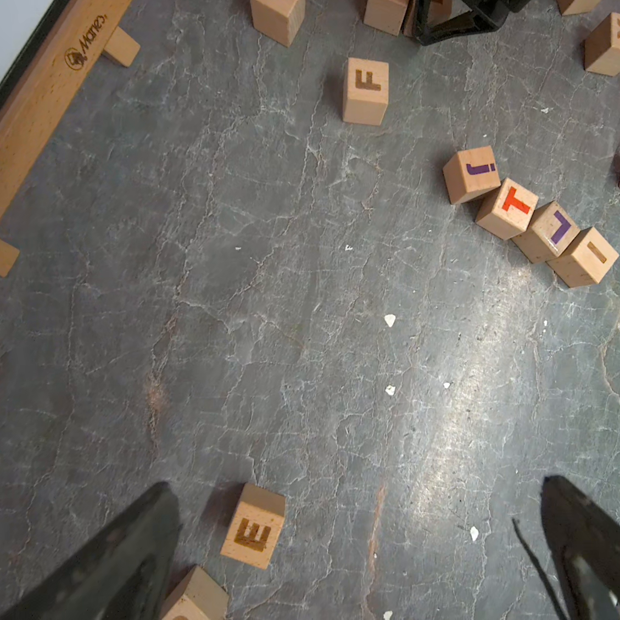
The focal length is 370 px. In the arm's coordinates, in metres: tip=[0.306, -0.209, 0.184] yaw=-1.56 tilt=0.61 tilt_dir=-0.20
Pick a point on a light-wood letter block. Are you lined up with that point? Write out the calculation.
Light-wood letter block: pixel (259, 518)
Where the gripper would land, going straight down: (326, 395)
Gap right in the image: about -0.041 m
Gap up in the image: about -0.063 m
Image right, in the arm's axes = (cos(yaw), sin(yaw)) = (cos(-1.56), sin(-1.56)) = (0.011, -1.000)
Image up, in the arm's axes = (-sin(yaw), cos(yaw)) = (1.000, 0.011)
Move = gap right * image right + gap up * image up = -0.041 * (0.011, -1.000) + (-0.063) * (1.000, 0.011) = (-0.063, 0.040) m
New position = tip + move = (0.306, -0.209) + (-0.063, 0.040) = (0.243, -0.169) m
Length of the move = sqrt((-0.063)^2 + 0.040^2) = 0.075 m
Lined up (within 0.02 m)? 0.075 >= 0.02, so no
